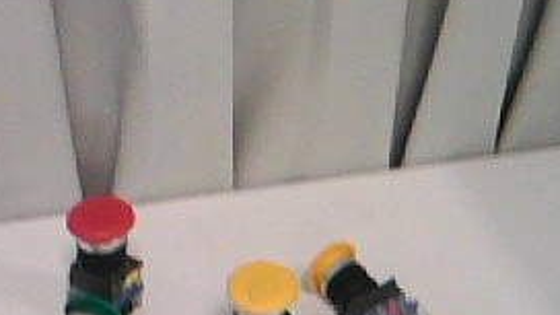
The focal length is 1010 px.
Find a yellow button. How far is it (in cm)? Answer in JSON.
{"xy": [264, 287], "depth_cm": 53.3}
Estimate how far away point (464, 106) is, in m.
0.730
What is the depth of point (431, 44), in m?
0.700
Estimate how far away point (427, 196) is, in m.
0.721
